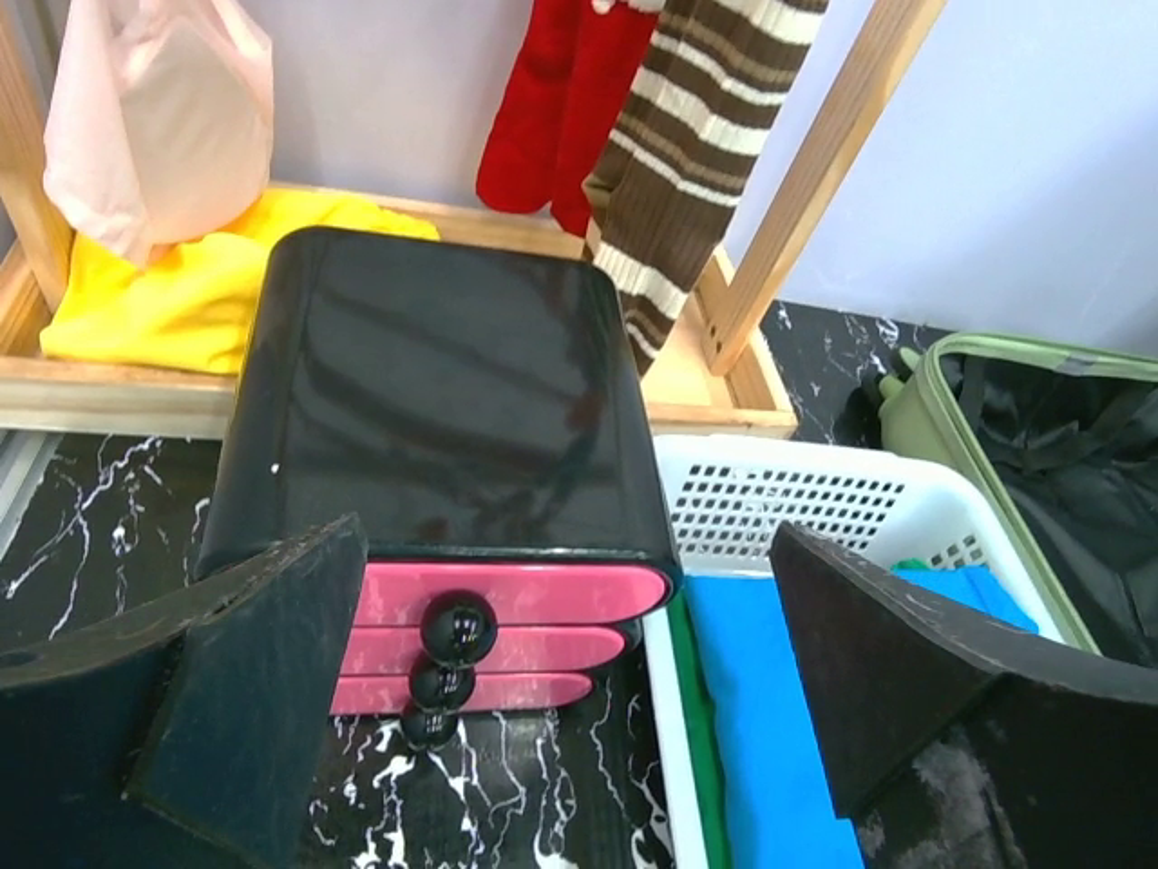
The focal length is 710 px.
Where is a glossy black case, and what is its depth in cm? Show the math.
Location: (440, 390)
Endpoints: (238, 400), (643, 409)
Apparent span = sqrt((643 - 238)**2 + (409 - 400)**2) = 405 px
Real span ~ 17.9 cm
Distance = focal length * real span / apparent span = 710 * 17.9 / 405 = 31.4 cm
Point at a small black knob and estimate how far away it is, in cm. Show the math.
Location: (460, 625)
Endpoints: (420, 630), (496, 630)
Apparent span = 496 - 420 = 76 px
Real span ~ 2.9 cm
Distance = focal length * real span / apparent span = 710 * 2.9 / 76 = 27.1 cm
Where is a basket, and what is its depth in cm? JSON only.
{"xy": [894, 507], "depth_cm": 50.0}
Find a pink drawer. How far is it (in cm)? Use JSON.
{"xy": [364, 696], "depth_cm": 36.2}
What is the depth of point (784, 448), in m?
0.46
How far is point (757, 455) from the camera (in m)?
0.45
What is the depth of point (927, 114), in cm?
60.3
